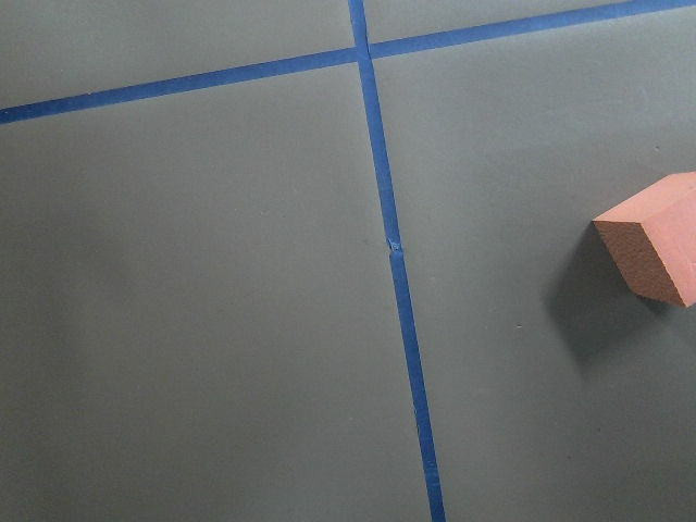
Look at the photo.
How far away from the viewer does point (461, 127) sit? Tell me briefly.
Answer:
That's 13.7 in.
How far off is point (297, 87) from whoever took this picture? Tell me briefly.
Answer:
Around 13.6 in.
Tell me how far into the scene point (604, 210) sits, measured from the camera. Tell me briefly.
Answer:
That's 13.8 in.
Tell me how far into the scene point (211, 246) sits, measured from the camera. Tell me briefly.
Answer:
It's 13.9 in away.
Next, the distance between point (604, 210) and point (297, 87). Tell me briefly.
Answer:
That's roughly 9.0 in.
What's the range from the camera to point (488, 333)? Tell me briefly.
Answer:
It's about 14.0 in away.
Point (622, 184) — depth? Tell me briefly.
Answer:
It's 13.8 in away.
How far is point (4, 122) from where the picture was taken? Tell me briefly.
Answer:
13.6 in.
